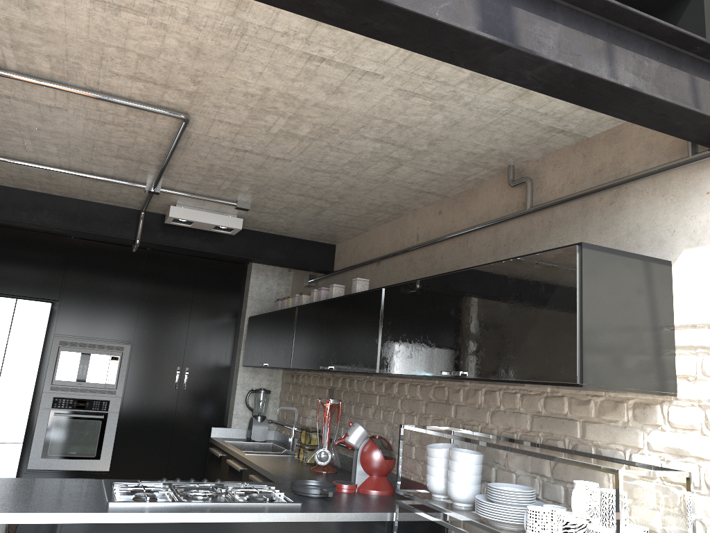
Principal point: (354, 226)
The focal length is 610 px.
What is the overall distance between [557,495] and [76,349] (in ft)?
13.1

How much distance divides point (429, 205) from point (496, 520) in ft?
5.86

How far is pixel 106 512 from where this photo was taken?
2265 mm

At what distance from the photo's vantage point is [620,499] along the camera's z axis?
164cm

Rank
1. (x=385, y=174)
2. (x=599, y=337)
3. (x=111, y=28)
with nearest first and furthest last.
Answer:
(x=599, y=337) → (x=111, y=28) → (x=385, y=174)

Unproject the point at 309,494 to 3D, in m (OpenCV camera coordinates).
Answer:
(-0.21, 1.25, 2.87)

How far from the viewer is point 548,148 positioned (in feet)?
8.37

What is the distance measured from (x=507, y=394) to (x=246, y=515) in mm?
1173

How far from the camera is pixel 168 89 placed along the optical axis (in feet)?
7.60

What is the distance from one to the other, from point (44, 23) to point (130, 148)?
1102 mm

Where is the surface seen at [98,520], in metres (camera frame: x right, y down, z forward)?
(-0.94, 1.07, 2.24)

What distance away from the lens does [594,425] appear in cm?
214

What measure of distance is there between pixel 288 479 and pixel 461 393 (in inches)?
44.1

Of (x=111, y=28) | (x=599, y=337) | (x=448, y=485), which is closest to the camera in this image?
(x=599, y=337)

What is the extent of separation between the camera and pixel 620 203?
2.21 m

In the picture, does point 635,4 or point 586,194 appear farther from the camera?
point 586,194

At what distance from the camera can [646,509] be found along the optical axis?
1.87 m

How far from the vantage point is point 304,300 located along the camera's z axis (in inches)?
168

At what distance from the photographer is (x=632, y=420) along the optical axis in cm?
201

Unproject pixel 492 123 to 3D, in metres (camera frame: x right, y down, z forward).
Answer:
(0.53, -0.40, 2.37)

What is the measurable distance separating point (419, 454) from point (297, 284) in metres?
2.54

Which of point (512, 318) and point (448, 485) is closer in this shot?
point (512, 318)

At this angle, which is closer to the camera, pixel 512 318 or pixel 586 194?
pixel 512 318
